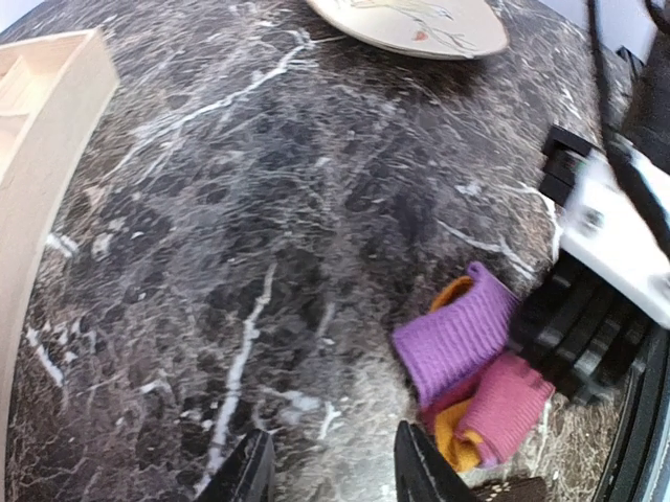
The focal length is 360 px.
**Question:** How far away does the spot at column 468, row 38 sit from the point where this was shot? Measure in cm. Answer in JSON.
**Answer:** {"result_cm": 27.0}

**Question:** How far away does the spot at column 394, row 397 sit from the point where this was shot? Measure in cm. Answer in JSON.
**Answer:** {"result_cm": 16.1}

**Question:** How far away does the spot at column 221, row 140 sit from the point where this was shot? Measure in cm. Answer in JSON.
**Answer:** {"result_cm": 20.7}

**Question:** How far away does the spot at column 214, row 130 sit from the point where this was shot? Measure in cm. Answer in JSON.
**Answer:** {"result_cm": 21.0}

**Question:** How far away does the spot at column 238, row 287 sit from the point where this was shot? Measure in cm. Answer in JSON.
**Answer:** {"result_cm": 17.4}

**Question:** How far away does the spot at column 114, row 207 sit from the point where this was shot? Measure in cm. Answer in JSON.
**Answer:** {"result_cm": 18.2}

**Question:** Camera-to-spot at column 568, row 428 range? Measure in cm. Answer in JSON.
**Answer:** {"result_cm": 16.1}

